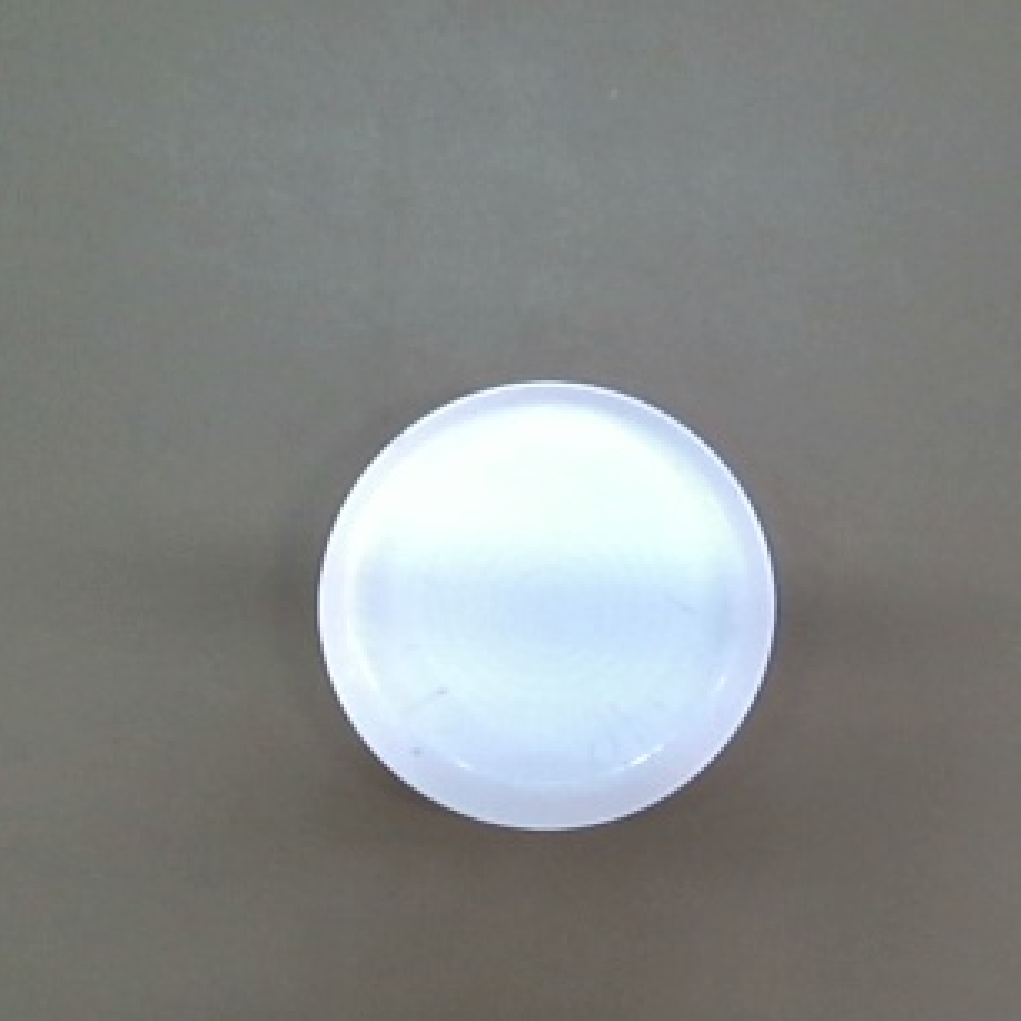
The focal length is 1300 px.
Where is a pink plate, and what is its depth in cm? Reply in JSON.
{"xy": [542, 602], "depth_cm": 53.9}
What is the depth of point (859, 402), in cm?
53.1
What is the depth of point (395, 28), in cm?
49.1
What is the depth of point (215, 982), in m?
0.568
